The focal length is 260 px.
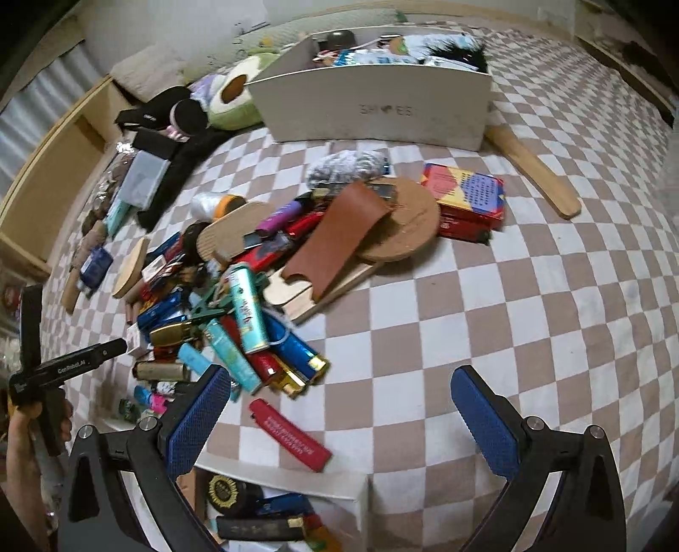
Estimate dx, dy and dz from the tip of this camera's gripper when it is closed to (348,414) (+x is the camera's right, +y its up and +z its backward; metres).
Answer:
(0.004, -0.056, -0.056)

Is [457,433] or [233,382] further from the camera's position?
[233,382]

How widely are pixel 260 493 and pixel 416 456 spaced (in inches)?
5.08

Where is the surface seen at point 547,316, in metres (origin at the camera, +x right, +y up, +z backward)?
(0.175, -0.021, -0.172)

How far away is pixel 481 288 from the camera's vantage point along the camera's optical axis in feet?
0.651

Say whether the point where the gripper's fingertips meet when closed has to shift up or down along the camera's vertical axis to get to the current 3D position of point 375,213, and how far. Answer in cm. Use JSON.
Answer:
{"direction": "up", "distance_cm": 9.8}

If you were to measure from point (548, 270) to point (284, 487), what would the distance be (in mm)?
273

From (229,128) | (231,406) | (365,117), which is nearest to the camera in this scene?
(231,406)

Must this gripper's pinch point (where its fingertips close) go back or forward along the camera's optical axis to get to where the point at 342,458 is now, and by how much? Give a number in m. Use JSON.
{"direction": "forward", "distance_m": 0.042}

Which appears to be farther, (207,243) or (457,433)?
(207,243)

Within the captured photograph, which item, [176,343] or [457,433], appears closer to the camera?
[457,433]

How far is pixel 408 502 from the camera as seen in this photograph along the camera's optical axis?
0.144 metres

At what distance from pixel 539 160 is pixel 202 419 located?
0.396 metres

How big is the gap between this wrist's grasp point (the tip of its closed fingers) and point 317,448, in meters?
0.094

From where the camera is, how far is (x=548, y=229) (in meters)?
0.200

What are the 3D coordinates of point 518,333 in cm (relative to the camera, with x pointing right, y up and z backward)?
(14.2, -3.3, -17.5)

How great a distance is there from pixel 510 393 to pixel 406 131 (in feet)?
1.004

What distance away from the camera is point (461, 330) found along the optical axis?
0.622 feet

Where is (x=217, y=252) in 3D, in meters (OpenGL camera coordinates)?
(-0.124, 0.039, -0.237)

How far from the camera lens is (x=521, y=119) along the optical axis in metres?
0.265

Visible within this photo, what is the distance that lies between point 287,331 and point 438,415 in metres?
0.137

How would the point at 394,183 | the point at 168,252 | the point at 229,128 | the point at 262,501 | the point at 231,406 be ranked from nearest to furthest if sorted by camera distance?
the point at 262,501, the point at 231,406, the point at 394,183, the point at 168,252, the point at 229,128

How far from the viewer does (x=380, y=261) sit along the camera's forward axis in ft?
0.731

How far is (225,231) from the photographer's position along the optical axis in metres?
0.246

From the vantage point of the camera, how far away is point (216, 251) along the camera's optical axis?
9.35 inches

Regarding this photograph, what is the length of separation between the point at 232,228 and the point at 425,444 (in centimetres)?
26.1

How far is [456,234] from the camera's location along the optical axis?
21.9 centimetres
